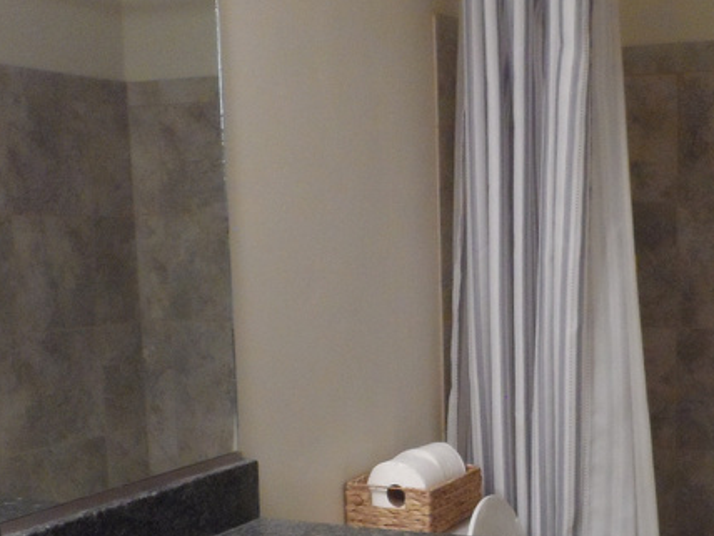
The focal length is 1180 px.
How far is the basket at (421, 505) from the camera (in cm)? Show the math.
Edge pixels: (344, 509), (481, 498)
Actual size ≈ 28.1 cm
Size in the image = √((481 - 344)² + (509 - 498)²) = 137 px
Depth = focal length · actual size / size in the image = 1180 · 28.1 / 137 = 242.0 cm
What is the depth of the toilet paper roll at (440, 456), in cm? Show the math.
Edge pixels: (403, 453), (465, 472)
Actual size ≈ 13.4 cm
Size in the image = √((465 - 403)² + (472 - 453)²) = 65 px
Depth = focal length · actual size / size in the image = 1180 · 13.4 / 65 = 243.3 cm
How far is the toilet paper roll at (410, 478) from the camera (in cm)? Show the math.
Edge pixels: (370, 493), (437, 461)
Actual size ≈ 14.8 cm
Size in the image = √((437 - 370)² + (493 - 461)²) = 74 px
Depth = focal length · actual size / size in the image = 1180 · 14.8 / 74 = 236.0 cm
